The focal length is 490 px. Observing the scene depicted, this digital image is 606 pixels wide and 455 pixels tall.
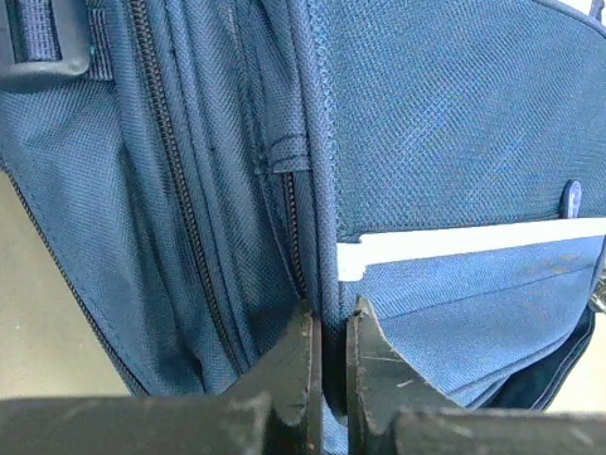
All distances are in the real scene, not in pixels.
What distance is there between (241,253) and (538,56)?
15.4cm

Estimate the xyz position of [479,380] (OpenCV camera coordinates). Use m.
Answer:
(0.072, 0.062, 0.193)

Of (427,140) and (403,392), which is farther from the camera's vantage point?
(427,140)

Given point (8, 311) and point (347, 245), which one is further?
point (8, 311)

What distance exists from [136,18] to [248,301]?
0.081 m

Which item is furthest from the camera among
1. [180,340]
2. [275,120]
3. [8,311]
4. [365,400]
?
[8,311]

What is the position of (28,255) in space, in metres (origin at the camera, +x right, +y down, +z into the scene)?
(-0.108, 0.011, 0.197)

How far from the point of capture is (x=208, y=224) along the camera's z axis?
140mm

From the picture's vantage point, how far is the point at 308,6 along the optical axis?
0.121 meters

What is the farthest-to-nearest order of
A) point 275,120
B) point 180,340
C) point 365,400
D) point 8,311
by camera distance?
1. point 8,311
2. point 180,340
3. point 275,120
4. point 365,400

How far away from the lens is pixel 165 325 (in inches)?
6.29

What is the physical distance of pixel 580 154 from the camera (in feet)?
0.749

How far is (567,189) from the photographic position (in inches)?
8.70

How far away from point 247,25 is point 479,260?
119 millimetres

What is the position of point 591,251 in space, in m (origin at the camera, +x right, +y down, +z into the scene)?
(0.149, 0.012, 0.243)

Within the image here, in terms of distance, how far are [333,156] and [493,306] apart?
4.55 inches

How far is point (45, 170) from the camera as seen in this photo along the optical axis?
5.82 inches

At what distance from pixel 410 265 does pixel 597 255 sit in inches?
5.90

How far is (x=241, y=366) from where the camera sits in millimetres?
147

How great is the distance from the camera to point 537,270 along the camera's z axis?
0.216m

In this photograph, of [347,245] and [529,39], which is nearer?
[347,245]

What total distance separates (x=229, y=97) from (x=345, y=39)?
0.118 ft

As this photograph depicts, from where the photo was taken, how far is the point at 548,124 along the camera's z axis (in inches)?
8.24
